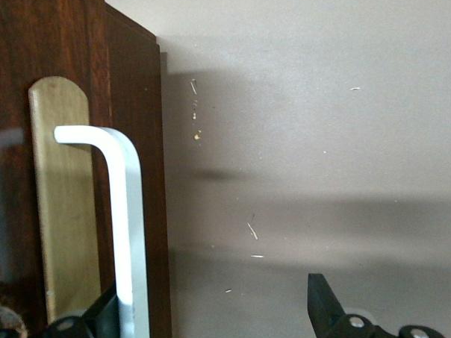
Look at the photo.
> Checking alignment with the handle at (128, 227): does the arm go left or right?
Left
